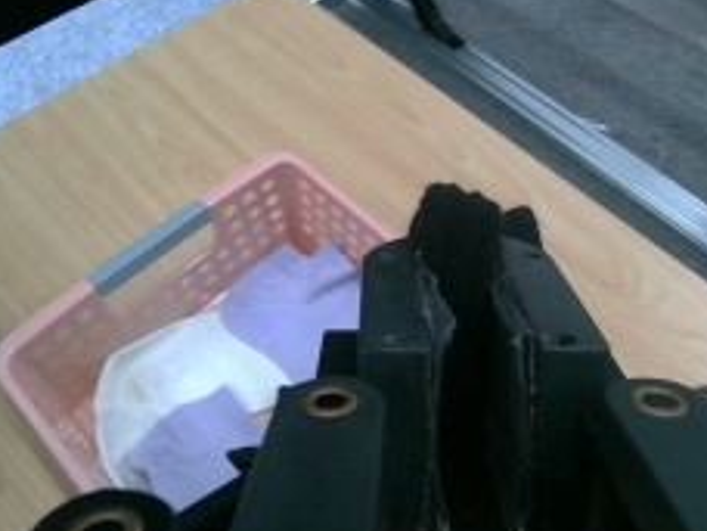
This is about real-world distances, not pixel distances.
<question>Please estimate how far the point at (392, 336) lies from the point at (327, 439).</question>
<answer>Approximately 17 millimeters</answer>
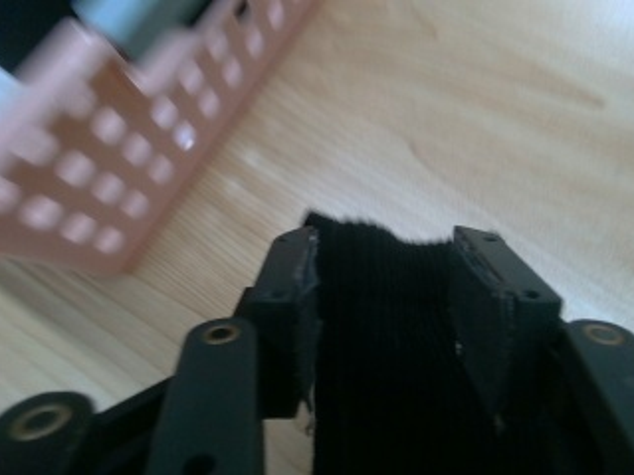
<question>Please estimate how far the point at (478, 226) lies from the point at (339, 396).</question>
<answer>Approximately 78 millimeters</answer>
